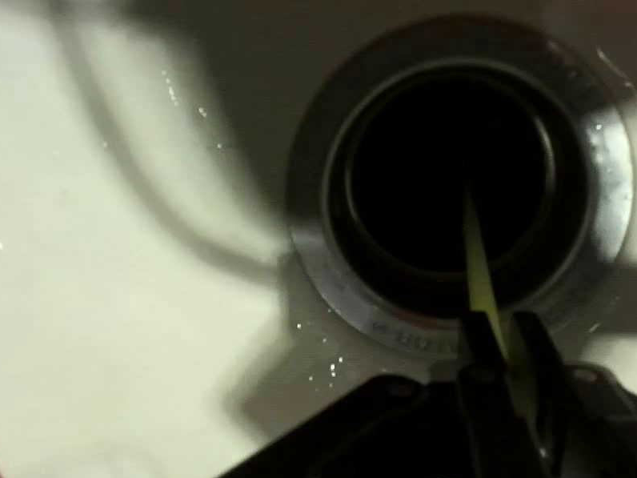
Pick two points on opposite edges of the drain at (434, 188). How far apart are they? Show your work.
Physical size ≈ 11.3 cm
Edge pixels: (288, 228), (627, 136)
Apparent size = √((627 − 288)² + (228 − 136)²) = 351 px
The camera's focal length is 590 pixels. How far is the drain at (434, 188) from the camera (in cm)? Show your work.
Distance from the camera = focal length × physical size / apparent size = 590 × 11.3 / 351 = 19.0 cm
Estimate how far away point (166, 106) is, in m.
0.18
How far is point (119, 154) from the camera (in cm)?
18.5
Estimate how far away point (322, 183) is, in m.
0.19
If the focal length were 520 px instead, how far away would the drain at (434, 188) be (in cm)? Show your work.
Distance from the camera = focal length × physical size / apparent size = 520 × 11.3 / 351 = 16.7 cm
